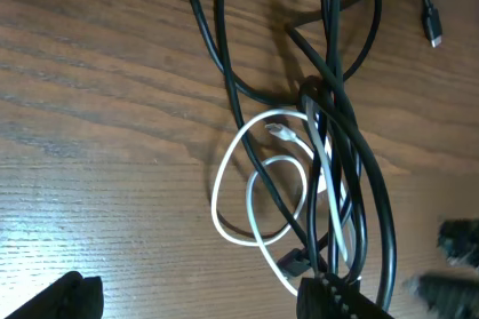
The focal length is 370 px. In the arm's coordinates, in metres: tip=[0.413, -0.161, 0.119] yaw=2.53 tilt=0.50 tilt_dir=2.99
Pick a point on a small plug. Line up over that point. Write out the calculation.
Small plug: at (431, 18)
Where the gripper would land: (99, 174)
Gap right in the image ≈ 0.247 m
Gap up in the image ≈ 0.097 m
Image right, in the arm's axes = (cos(yaw), sin(yaw)) = (cos(2.53), sin(2.53)) = (-0.819, 0.574)
Image up, in the arm's axes = (-sin(yaw), cos(yaw)) = (-0.574, -0.819)
Move = gap right × image right + gap up × image up = 0.247 × (-0.819, 0.574) + 0.097 × (-0.574, -0.819) = (-0.258, 0.062) m
New position = tip + move = (0.413, -0.161) + (-0.258, 0.062) = (0.155, -0.099) m
Length of the move = √((-0.258)² + 0.062²) = 0.265 m
Lined up to begin with (within 0.02 m)? 0.265 ≥ 0.02, so no
